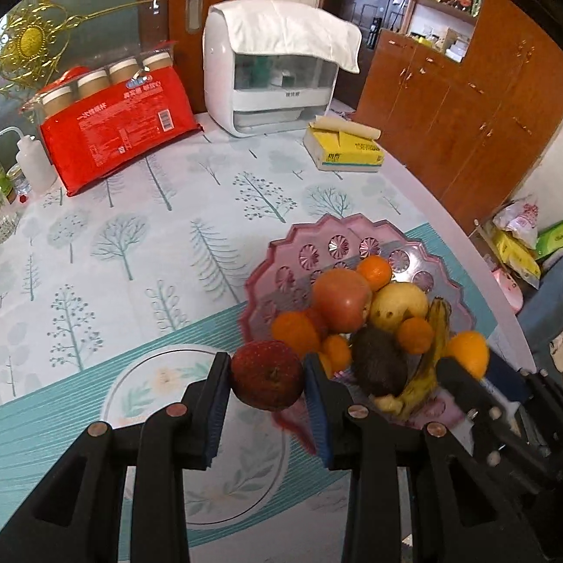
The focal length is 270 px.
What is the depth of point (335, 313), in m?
0.259
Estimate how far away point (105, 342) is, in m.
0.272
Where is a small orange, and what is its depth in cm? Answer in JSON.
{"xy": [373, 268], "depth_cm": 28.1}
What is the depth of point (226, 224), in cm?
36.6
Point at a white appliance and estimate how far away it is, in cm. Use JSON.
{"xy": [253, 94], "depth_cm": 37.9}
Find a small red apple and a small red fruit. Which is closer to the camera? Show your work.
Small red apple: pixel (342, 294), depth ≈ 25.7 cm
Small red fruit: pixel (267, 378), depth ≈ 10.4 cm
Compare the depths: 10.4 < 25.7
Answer: small red fruit
